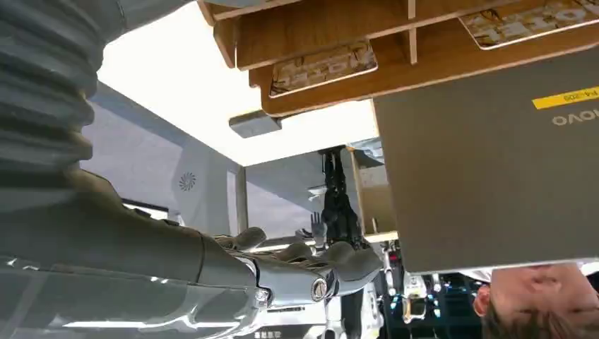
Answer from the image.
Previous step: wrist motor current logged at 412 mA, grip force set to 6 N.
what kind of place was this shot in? It's an indoor workspace that looks like a lab or office, and the view is upside down.
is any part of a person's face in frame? Yes, partly, near a corner.
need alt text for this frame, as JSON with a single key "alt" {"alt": "Upside-down wrist camera view of a grey robot hand beside a wooden rack, a Lenovo laptop lid and part of a person's face"}
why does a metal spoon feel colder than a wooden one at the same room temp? Metal conducts heat away from your skin faster than wood does.
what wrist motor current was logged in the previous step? 412 mA
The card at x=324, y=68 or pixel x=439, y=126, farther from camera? Pixel x=439, y=126
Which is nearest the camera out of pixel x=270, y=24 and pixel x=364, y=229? Pixel x=270, y=24
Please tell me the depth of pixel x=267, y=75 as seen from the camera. About 0.191 m
